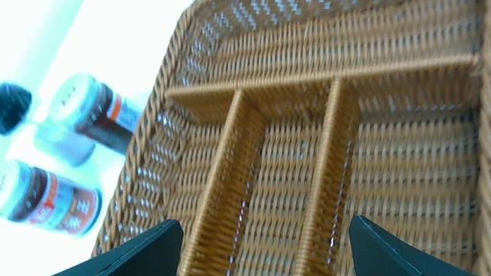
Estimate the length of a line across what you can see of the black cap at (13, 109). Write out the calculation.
Physical size ≈ 5.3 cm
Endpoints: (13, 83), (13, 129)
Apparent size = 129 - 83 = 46 px
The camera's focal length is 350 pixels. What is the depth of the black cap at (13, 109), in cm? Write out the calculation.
Distance = focal length · physical size / apparent size = 350 · 5.3 / 46 = 40.3 cm
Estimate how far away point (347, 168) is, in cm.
25.5
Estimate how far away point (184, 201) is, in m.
0.332
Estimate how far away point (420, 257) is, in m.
0.095
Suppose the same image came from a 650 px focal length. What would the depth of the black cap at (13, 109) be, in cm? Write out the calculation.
Distance = focal length · physical size / apparent size = 650 · 5.3 / 46 = 74.9 cm
